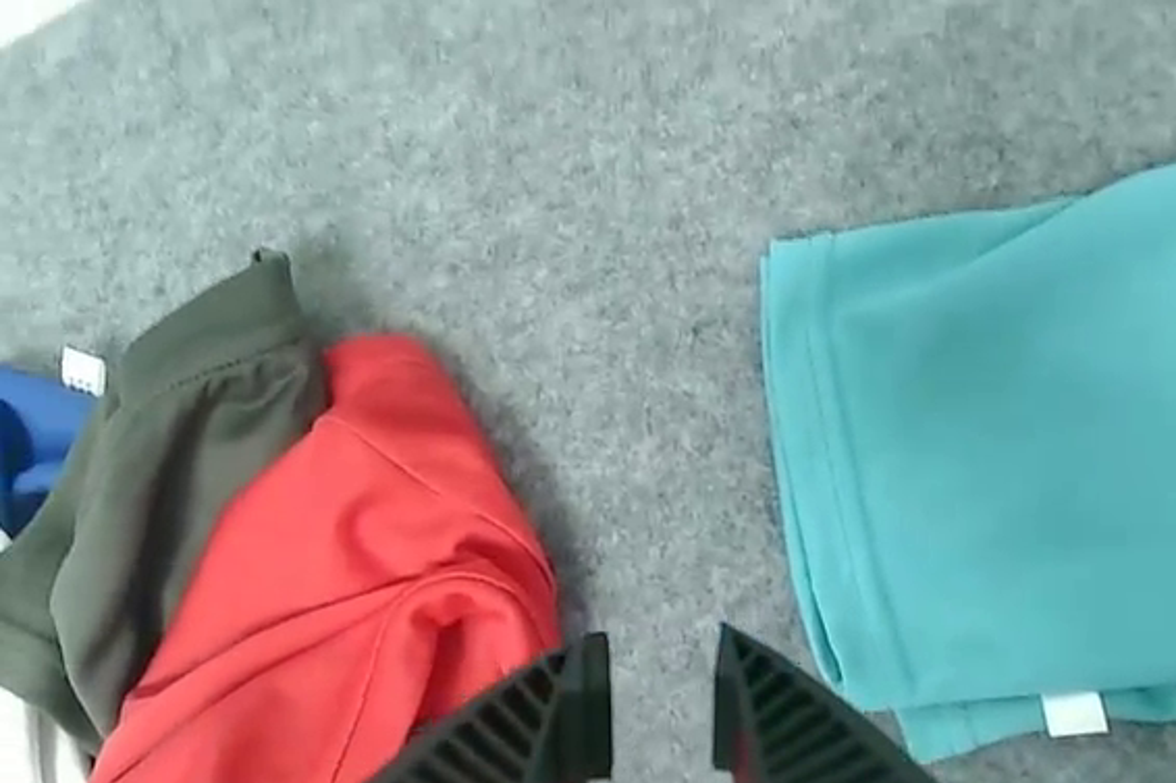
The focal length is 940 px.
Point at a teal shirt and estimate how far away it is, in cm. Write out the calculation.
Position in the image: (1050, 414)
Opposite edges: (1037, 207), (1118, 718)
Size in the image = sqrt((1118 - 1037)**2 + (718 - 207)**2) = 517 px
Actual size ~ 14.1 cm
Distance from the camera = focal length * actual size / size in the image = 940 * 14.1 / 517 = 25.6 cm
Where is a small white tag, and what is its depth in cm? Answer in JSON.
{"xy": [1073, 715], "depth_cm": 23.7}
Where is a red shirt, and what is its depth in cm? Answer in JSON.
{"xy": [370, 582], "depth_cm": 25.9}
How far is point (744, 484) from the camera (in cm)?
27.7
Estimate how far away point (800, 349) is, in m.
0.266
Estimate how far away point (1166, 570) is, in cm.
24.4
